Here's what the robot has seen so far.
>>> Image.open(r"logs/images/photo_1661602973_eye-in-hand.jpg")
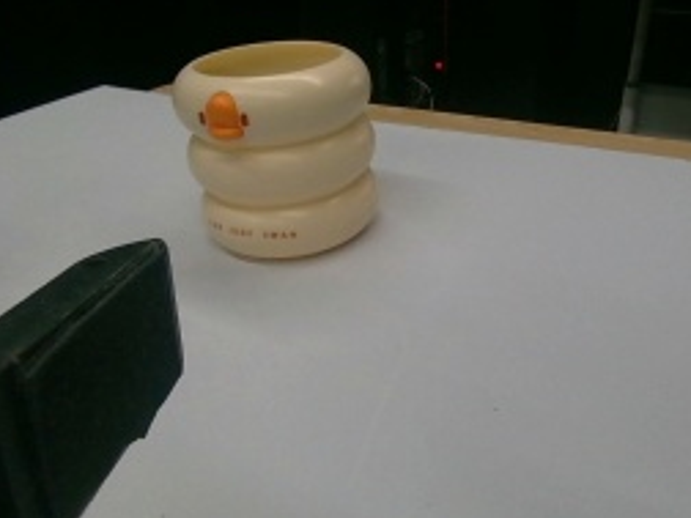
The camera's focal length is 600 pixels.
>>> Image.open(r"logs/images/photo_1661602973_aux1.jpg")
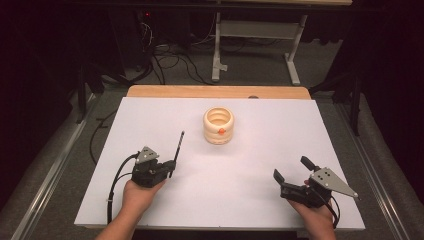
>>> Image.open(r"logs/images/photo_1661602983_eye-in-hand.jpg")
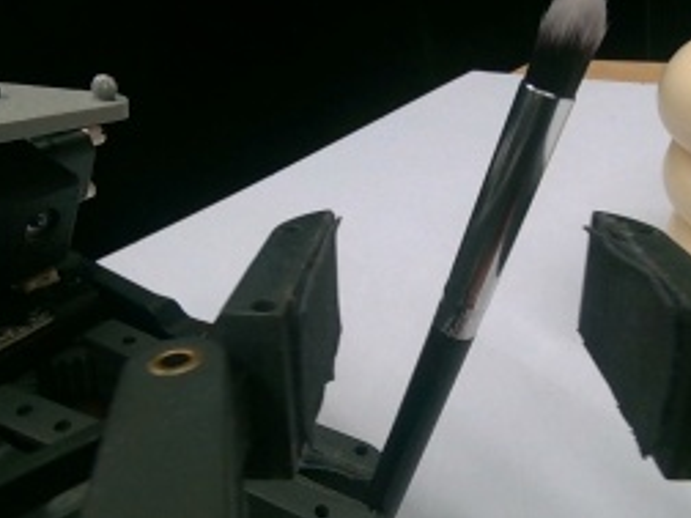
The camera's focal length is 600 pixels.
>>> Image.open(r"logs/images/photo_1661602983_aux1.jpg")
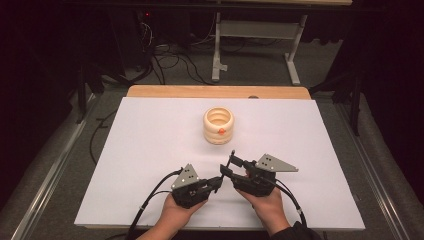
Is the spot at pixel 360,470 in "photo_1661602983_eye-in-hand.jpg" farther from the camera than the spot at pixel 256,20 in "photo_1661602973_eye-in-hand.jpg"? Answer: No
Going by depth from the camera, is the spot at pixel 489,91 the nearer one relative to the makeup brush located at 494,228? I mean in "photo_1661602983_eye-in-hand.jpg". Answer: No
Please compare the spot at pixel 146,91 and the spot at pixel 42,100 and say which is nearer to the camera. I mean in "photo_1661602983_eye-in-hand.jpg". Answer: The spot at pixel 42,100
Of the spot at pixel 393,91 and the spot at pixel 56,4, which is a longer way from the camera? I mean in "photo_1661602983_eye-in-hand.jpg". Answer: The spot at pixel 393,91
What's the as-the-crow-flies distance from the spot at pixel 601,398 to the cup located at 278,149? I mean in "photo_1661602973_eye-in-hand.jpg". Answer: Around 18.4 centimeters
